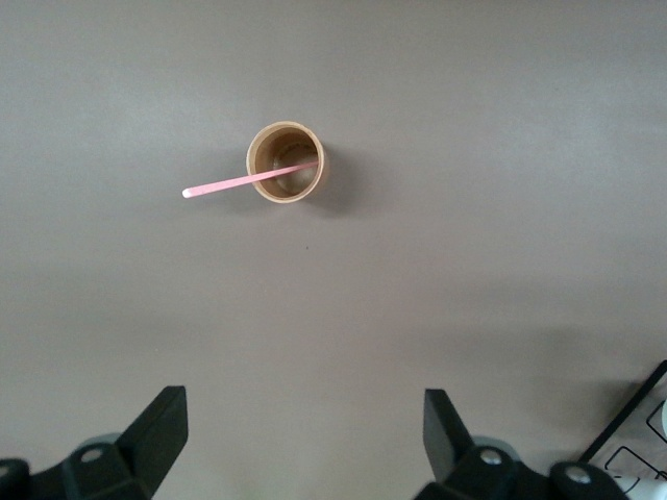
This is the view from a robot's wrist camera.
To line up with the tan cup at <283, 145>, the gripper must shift left.
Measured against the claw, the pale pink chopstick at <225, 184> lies left.
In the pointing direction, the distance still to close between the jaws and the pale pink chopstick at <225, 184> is 23.0 cm.
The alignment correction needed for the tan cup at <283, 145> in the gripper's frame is 4.9 cm left and 14.9 cm up.
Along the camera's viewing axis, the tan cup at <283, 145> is 48.5 cm out.
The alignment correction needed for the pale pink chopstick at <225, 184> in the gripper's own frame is 9.1 cm left and 9.7 cm up.
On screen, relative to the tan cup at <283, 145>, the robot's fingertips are lower.
